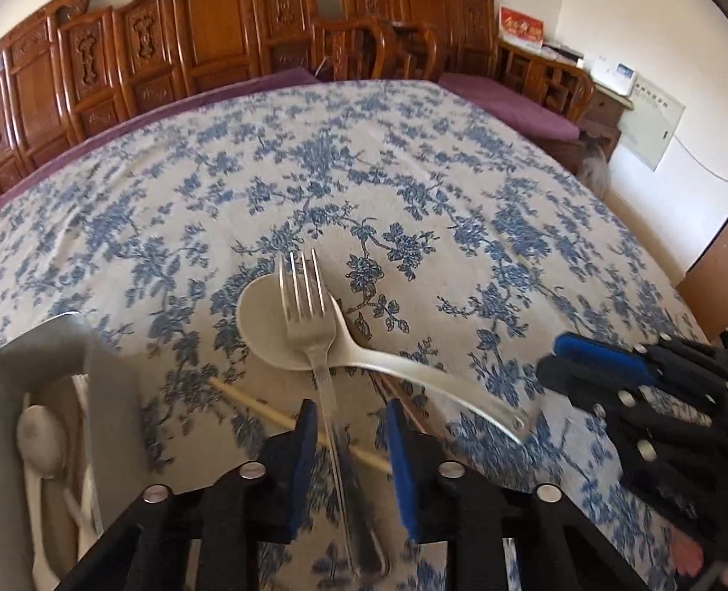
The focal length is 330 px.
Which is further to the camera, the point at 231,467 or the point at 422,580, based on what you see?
the point at 231,467

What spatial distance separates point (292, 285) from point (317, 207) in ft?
0.338

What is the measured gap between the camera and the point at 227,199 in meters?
0.261

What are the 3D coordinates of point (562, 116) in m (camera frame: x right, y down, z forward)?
(0.762, -0.713, 0.942)

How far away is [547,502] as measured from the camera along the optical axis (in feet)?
0.190

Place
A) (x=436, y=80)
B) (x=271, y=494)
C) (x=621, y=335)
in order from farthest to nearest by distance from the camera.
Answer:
(x=436, y=80)
(x=621, y=335)
(x=271, y=494)

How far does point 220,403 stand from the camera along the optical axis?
155 mm

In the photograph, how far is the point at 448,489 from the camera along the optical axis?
0.225ft

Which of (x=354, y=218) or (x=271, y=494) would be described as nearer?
(x=271, y=494)

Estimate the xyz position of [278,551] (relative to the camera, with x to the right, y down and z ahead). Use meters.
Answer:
(-0.039, 0.117, 0.111)

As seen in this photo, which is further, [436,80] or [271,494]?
[436,80]

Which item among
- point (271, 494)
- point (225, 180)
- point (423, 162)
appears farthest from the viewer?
point (423, 162)

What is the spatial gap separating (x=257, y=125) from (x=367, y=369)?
359 millimetres

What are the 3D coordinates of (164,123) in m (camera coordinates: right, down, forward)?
(-0.319, -0.293, 0.404)

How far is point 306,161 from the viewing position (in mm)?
307

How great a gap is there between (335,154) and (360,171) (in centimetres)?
4.4

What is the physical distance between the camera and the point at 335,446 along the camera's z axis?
14.7 centimetres

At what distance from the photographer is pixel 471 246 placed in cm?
24.3

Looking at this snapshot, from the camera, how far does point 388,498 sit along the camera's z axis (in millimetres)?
132

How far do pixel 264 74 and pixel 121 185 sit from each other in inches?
35.32

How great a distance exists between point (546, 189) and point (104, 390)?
0.431m

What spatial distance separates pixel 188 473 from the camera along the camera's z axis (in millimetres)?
129

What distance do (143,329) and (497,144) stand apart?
1.466ft
